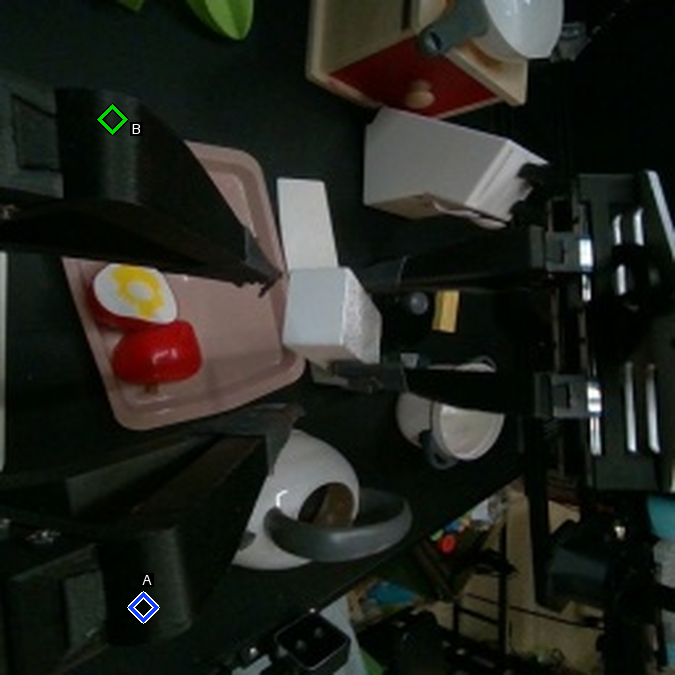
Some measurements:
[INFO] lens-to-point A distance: 7.2 centimetres
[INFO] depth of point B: 7.0 centimetres
